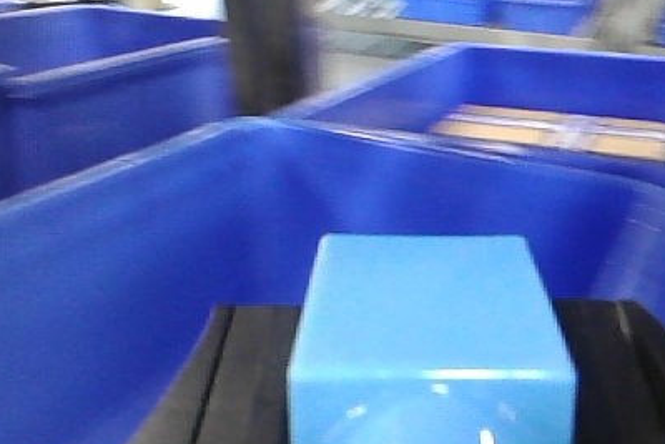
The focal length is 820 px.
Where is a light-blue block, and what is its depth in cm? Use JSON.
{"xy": [433, 325], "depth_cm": 9.6}
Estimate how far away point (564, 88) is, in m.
0.95
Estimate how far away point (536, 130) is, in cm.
90.5
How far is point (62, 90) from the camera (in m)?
0.70
